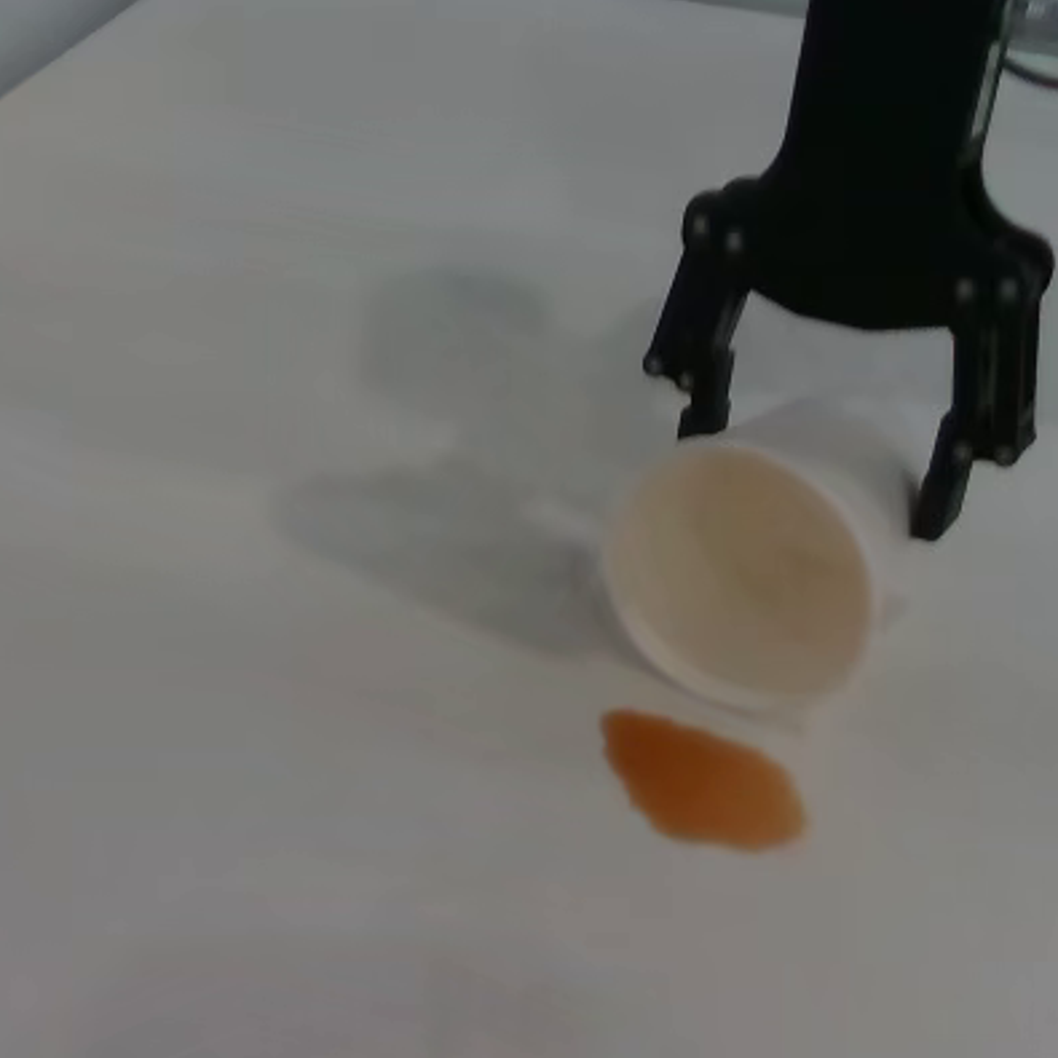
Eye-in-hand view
Q: Using screen coordinates where y increases downward, is the dy needed to move a cursor from the blot to the cup negative or positive?
A: Negative
Q: As a diptych made by cutting this image in two, which panel shows the cup, right or left?
A: Right
